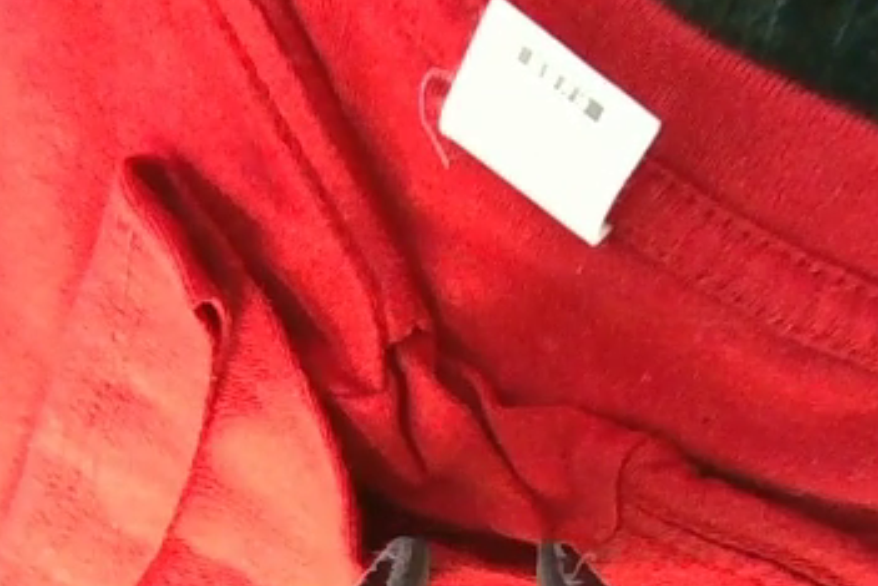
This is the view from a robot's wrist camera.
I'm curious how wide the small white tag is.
2.5 cm
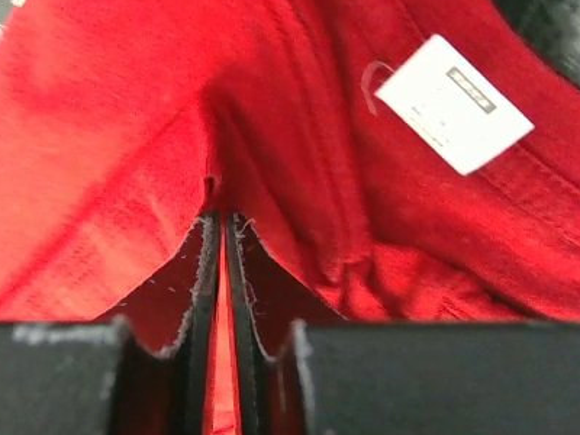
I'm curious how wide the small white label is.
1.8 cm
